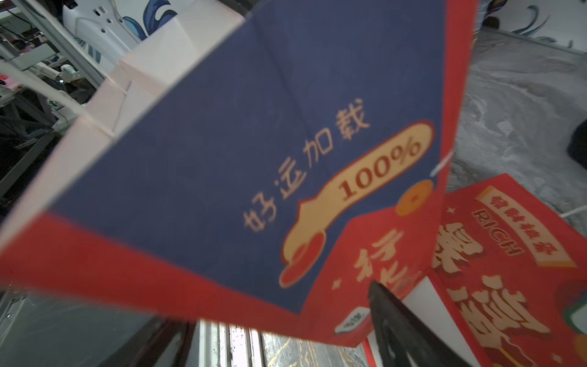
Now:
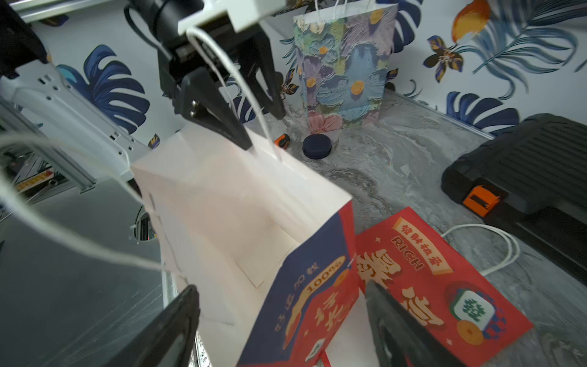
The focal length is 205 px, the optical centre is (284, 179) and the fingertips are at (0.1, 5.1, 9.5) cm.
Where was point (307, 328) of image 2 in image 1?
[339, 275]
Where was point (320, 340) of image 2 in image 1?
[362, 309]
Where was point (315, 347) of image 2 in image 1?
[352, 317]
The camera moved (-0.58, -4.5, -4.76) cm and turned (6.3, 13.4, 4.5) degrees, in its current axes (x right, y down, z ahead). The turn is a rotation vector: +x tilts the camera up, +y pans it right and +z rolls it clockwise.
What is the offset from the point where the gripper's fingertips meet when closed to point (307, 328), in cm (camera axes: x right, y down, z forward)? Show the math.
In image 1: (339, 275)
Lens distortion: small, but non-square pixels can throw off triangulation
Estimated depth ~ 18.7 cm
Right of the camera ~ 2.1 cm
Down from the camera ~ 12.6 cm
From the fingertips = (right, down, depth) - fingertips = (2.1, 12.6, 18.7) - (0.1, 5.1, 9.5) = (2.0, 7.5, 9.2) cm
If I closed now, would that point be between the fingertips? no
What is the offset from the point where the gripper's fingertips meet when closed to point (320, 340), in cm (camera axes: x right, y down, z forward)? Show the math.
In image 1: (362, 309)
Lens distortion: small, but non-square pixels can throw off triangulation
Estimated depth ~ 24.3 cm
Right of the camera ~ 4.3 cm
Down from the camera ~ 17.8 cm
From the fingertips = (right, down, depth) - fingertips = (4.3, 17.8, 24.3) - (0.1, 5.1, 9.5) = (4.2, 12.7, 14.8) cm
If I closed now, would that point be between the fingertips? no
